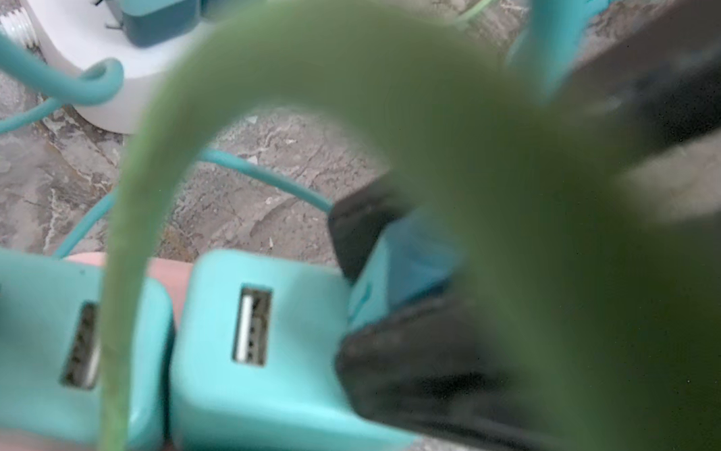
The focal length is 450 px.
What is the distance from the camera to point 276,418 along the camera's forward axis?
0.201ft

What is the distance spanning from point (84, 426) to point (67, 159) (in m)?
0.127

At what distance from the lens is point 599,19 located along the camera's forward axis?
11.17 inches

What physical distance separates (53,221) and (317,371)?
0.125m

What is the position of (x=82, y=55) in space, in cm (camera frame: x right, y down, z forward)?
(-9.0, -5.2, 13.6)

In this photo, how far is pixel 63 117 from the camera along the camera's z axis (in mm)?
156

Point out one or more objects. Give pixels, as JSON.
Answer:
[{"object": "teal plug", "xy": [403, 273]}]

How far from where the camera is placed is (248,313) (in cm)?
6.6

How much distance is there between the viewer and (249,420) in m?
0.061

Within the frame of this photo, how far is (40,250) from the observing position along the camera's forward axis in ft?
0.432

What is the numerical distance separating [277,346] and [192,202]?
11.0 centimetres

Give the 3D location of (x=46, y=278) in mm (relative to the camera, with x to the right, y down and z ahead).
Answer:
(-48, 7, 61)

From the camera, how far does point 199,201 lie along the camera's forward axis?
6.32 inches

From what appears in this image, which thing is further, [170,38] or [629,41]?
[170,38]

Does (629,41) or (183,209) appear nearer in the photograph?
(629,41)

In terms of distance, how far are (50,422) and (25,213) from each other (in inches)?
4.45

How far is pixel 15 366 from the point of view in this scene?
5.4cm
